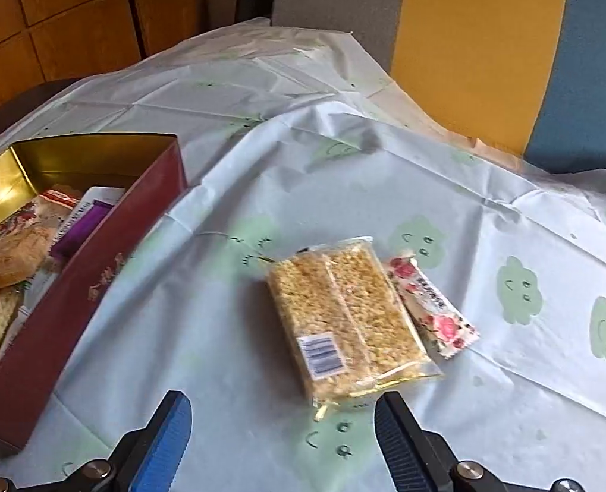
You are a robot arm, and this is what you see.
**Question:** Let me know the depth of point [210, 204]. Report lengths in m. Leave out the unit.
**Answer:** 0.308

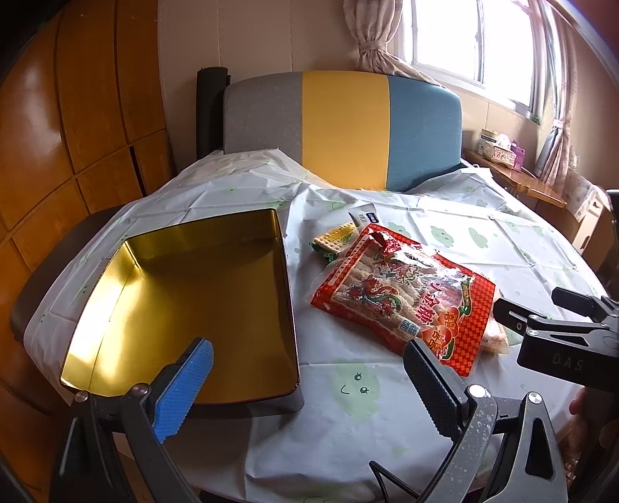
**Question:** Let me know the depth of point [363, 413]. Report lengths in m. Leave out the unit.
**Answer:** 0.178

